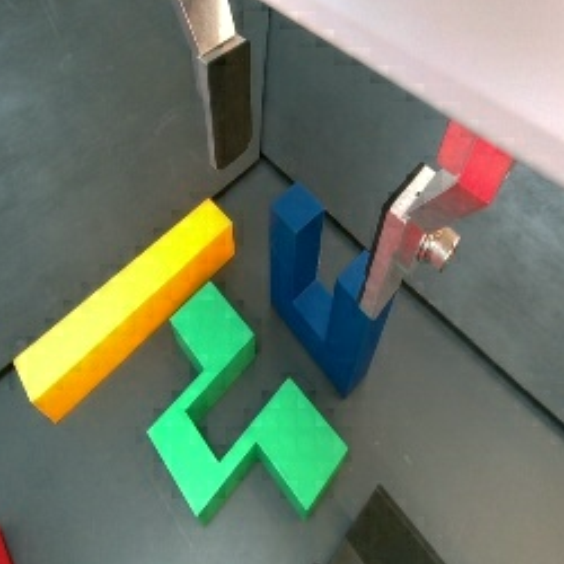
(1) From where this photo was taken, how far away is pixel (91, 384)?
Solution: 298 mm
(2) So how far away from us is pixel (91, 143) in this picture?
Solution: 331 mm
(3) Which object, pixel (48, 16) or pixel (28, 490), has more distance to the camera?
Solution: Pixel (48, 16)
